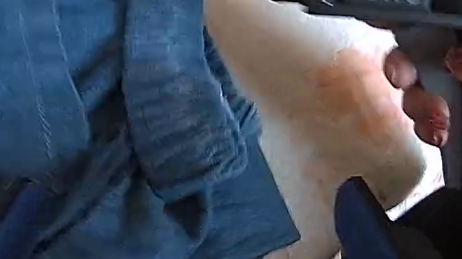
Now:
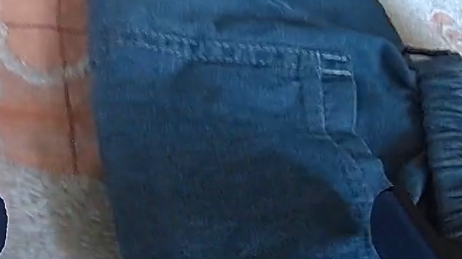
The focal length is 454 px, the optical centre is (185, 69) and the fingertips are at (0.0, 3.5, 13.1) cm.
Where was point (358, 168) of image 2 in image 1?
[42, 70]
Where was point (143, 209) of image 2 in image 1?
out of view
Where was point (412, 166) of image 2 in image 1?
[106, 64]
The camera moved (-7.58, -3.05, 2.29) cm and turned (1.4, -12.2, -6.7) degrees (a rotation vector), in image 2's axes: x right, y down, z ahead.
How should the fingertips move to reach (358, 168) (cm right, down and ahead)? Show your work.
Same point in image 1: (42, 70)
Lens distortion: too large to triangulate
Depth by eye ≈ 13.3 cm
Right of the camera ≈ 5.4 cm
Down from the camera ≈ 3.1 cm
From the fingertips = (right, down, depth) - fingertips = (5.4, 3.1, 13.3) - (0.0, 3.5, 13.1) = (5.4, -0.4, 0.2) cm
Between the fingers? no
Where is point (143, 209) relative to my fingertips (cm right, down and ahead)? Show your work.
Same point in image 1: out of view, so can't triangulate
Depth by eye ≈ 12.2 cm
Right of the camera ≈ -1.2 cm
Down from the camera ≈ 3.9 cm
From the fingertips = (right, down, depth) - fingertips = (-1.2, 3.9, 12.2) - (0.0, 3.5, 13.1) = (-1.2, 0.4, -0.9) cm
Between the fingers? yes
